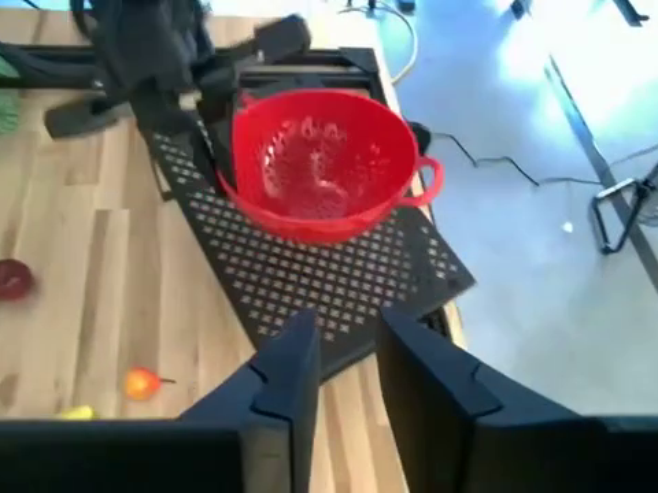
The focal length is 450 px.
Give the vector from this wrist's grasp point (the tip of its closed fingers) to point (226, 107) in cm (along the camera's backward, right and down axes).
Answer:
(-19.2, -7.6, -11.4)

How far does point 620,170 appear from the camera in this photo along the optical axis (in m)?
1.934

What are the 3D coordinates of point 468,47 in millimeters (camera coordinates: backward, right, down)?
(-2226, 687, -989)

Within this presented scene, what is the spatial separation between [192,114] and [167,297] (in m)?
0.276

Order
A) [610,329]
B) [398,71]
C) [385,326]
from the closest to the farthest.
[385,326] → [610,329] → [398,71]

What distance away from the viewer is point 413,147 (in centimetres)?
34.2

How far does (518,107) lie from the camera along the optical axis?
205.7 cm

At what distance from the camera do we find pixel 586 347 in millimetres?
1516

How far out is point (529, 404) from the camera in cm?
6.2

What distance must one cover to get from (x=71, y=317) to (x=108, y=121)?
0.950 feet

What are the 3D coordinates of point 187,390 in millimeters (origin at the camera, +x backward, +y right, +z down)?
(-476, -154, 157)

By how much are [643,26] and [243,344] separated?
3026 mm

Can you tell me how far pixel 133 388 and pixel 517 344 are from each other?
4.391 ft

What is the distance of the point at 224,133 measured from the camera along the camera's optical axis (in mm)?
309

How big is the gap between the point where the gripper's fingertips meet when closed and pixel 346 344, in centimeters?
28.6

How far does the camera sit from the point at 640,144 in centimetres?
203.1

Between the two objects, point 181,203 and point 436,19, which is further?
point 436,19

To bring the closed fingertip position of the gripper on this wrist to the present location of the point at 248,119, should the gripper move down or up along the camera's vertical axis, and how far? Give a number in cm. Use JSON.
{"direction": "up", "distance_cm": 12.2}

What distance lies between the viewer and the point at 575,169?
190.7 cm

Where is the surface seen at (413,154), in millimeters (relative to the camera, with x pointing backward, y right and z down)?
(-338, 63, -70)

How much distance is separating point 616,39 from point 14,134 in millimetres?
2853

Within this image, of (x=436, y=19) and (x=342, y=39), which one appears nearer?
(x=342, y=39)

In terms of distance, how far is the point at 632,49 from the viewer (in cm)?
239.3

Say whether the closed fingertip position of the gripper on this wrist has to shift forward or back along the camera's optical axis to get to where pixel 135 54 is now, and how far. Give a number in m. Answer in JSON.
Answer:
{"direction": "forward", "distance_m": 0.128}

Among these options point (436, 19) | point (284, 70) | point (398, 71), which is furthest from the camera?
point (436, 19)

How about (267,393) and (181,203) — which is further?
(181,203)

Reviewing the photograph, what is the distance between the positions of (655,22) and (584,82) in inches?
32.67
